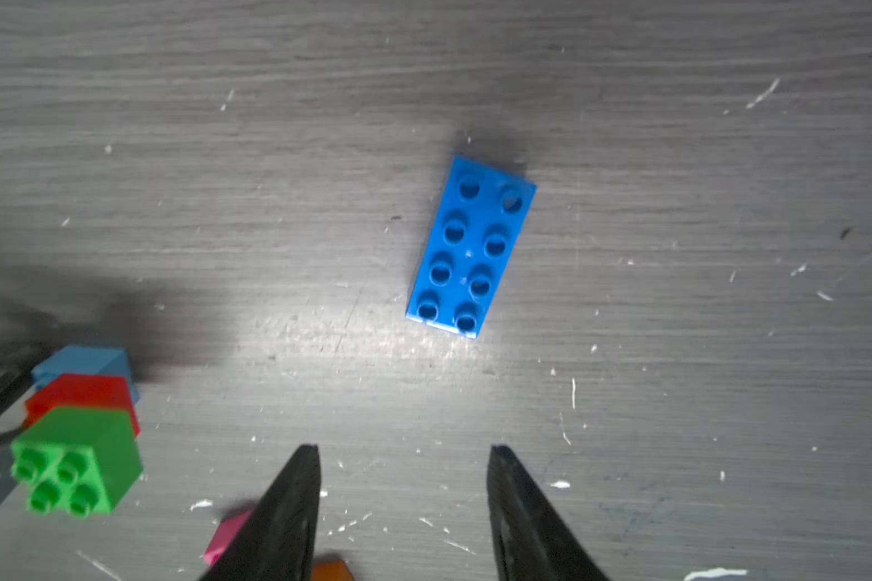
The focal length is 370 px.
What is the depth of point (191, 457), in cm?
21.4
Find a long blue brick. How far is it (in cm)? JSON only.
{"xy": [471, 249], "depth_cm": 14.0}
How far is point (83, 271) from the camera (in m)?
0.18
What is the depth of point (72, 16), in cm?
14.4
